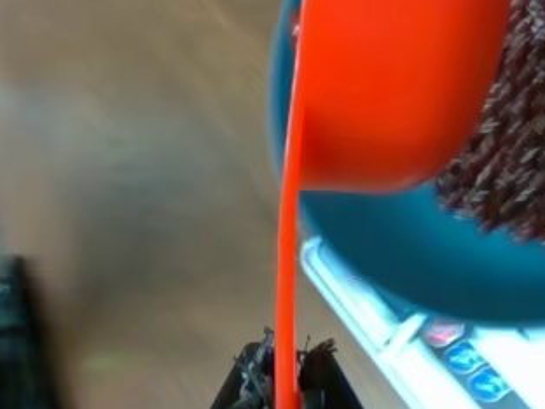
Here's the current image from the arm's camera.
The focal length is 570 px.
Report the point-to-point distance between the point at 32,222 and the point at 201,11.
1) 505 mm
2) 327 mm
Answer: 2)
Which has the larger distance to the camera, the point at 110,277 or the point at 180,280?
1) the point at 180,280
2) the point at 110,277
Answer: 2)
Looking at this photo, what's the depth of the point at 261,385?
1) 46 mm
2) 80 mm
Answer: 2)
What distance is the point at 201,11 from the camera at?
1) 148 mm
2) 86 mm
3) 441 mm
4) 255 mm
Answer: 3)
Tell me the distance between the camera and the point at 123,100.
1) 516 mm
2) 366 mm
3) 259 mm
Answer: 1)
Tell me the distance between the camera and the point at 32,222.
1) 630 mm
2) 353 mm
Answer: 1)
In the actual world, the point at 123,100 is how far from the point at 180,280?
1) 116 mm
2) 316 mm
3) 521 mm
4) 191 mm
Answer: 4)
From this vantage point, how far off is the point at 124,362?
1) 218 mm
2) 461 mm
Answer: 2)
